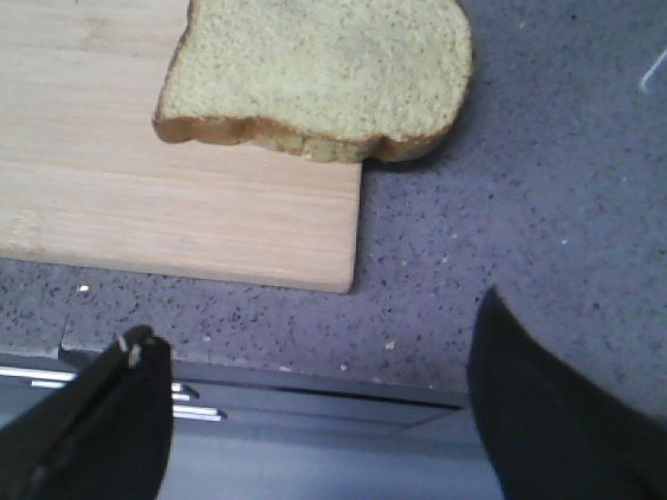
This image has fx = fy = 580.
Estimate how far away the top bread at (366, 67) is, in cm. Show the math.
True span ~ 13.8 cm
Endpoints: (181, 40), (467, 82)
Span in the image = sqrt((467 - 181)**2 + (82 - 40)**2) = 289 px
Depth = focal length * true span / span in the image = 580 * 13.8 / 289 = 27.7 cm
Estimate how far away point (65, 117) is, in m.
0.281
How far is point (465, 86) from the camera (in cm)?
27.5
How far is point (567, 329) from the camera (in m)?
0.258
